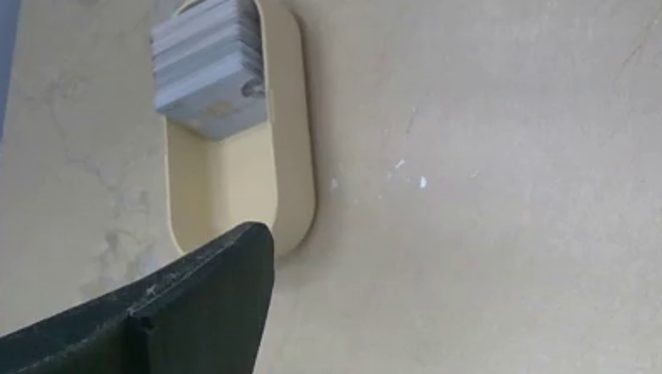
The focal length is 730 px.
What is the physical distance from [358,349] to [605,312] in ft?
0.55

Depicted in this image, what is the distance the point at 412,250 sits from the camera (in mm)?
460

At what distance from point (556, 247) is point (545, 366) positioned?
0.07 metres

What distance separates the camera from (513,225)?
0.41m

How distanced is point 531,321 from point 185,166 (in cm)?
27.6

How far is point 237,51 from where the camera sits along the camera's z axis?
0.49 m

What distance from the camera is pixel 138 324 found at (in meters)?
0.10

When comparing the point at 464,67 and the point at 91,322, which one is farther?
the point at 464,67

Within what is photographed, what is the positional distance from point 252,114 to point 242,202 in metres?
0.07

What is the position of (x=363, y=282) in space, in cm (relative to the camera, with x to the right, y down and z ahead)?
(2.3, 6.2, 48.1)

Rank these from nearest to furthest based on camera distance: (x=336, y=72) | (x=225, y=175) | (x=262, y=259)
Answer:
(x=262, y=259)
(x=336, y=72)
(x=225, y=175)

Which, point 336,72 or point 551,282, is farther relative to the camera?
point 336,72

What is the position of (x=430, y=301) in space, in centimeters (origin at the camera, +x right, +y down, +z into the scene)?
(6.2, 7.0, 44.8)

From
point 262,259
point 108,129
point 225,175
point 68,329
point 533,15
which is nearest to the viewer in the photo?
point 68,329

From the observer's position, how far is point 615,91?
38.0 cm

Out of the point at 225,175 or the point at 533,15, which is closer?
the point at 533,15

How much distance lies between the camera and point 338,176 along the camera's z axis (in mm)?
502

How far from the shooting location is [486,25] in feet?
1.43

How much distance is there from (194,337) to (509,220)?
12.76 inches

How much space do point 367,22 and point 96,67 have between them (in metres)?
0.29

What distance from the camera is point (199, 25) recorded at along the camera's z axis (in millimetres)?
514

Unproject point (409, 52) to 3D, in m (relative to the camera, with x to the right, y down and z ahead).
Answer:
(0.051, -0.087, 0.472)

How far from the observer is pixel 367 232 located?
483 mm
